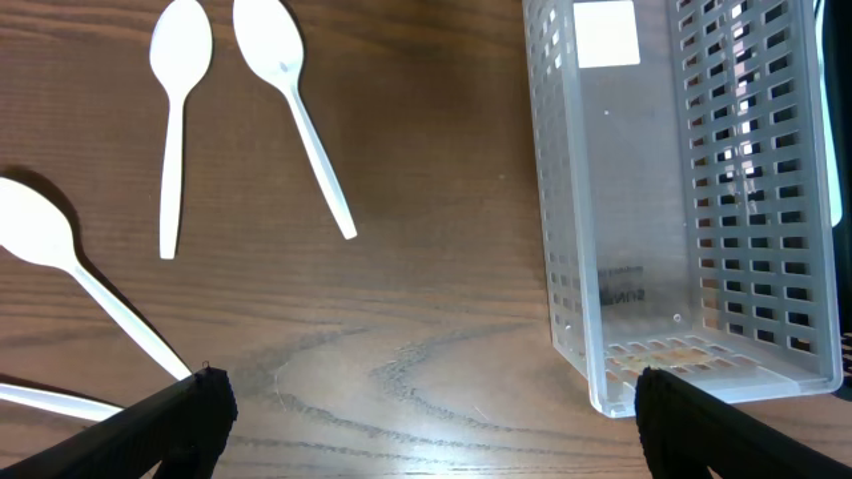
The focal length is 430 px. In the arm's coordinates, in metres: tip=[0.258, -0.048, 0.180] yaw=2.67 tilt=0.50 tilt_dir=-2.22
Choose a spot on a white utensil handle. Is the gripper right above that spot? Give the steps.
White utensil handle: pixel (135, 326)
Where the gripper would land: (400, 300)
Gap right in the picture ≈ -0.171 m
Gap up in the picture ≈ -0.017 m
Picture right, in the arm's axes = (cos(yaw), sin(yaw)) = (cos(2.67), sin(2.67)) = (-0.891, 0.454)
Picture up, in the arm's axes = (-sin(yaw), cos(yaw)) = (-0.454, -0.891)
Move = gap right · picture right + gap up · picture up = -0.171 · (-0.891, 0.454) + (-0.017) · (-0.454, -0.891) = (0.160, -0.062) m
New position = tip + move = (0.258, -0.048) + (0.160, -0.062) = (0.418, -0.110) m
Length of the move = √(0.160² + (-0.062)²) = 0.172 m
Lined up (within 0.02 m)? 0.172 ≥ 0.02, so no
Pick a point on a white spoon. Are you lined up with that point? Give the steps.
White spoon: pixel (264, 25)
Where the gripper would land: (400, 300)
Gap right in the picture ≈ -0.092 m
Gap up in the picture ≈ 0.178 m
Picture right, in the arm's axes = (cos(yaw), sin(yaw)) = (cos(2.67), sin(2.67)) = (-0.891, 0.454)
Picture up, in the arm's axes = (-sin(yaw), cos(yaw)) = (-0.454, -0.891)
Move = gap right · picture right + gap up · picture up = -0.092 · (-0.891, 0.454) + 0.178 · (-0.454, -0.891) = (0.001, -0.200) m
New position = tip + move = (0.258, -0.048) + (0.001, -0.200) = (0.259, -0.248) m
Length of the move = √(0.001² + (-0.200)²) = 0.200 m
Lined up (within 0.02 m)? 0.200 ≥ 0.02, so no
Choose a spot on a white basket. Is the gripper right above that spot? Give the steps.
White basket: pixel (682, 155)
Where the gripper would land: (400, 300)
Gap right in the picture ≈ 0.195 m
Gap up in the picture ≈ 0.102 m
Picture right, in the arm's axes = (cos(yaw), sin(yaw)) = (cos(2.67), sin(2.67)) = (-0.891, 0.454)
Picture up, in the arm's axes = (-sin(yaw), cos(yaw)) = (-0.454, -0.891)
Move = gap right · picture right + gap up · picture up = 0.195 · (-0.891, 0.454) + 0.102 · (-0.454, -0.891) = (-0.220, -0.002) m
New position = tip + move = (0.258, -0.048) + (-0.220, -0.002) = (0.038, -0.050) m
Length of the move = √((-0.220)² + (-0.002)²) = 0.220 m
Lined up (within 0.02 m)? 0.220 ≥ 0.02, so no
